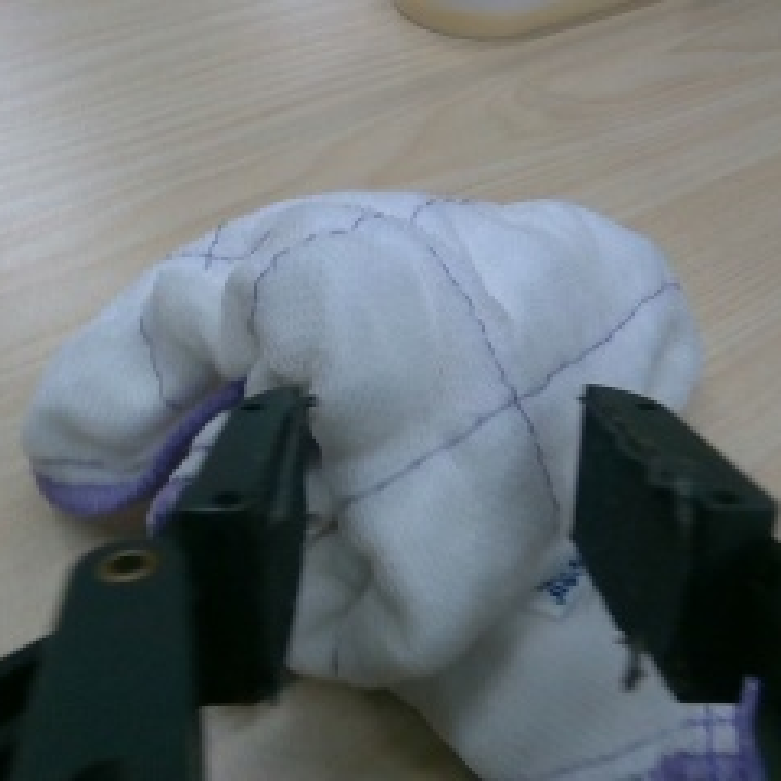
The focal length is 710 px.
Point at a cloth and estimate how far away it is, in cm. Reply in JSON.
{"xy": [440, 310], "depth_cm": 11.3}
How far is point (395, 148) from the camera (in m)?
0.234
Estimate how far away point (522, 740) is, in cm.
11.6
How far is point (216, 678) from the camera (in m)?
0.072
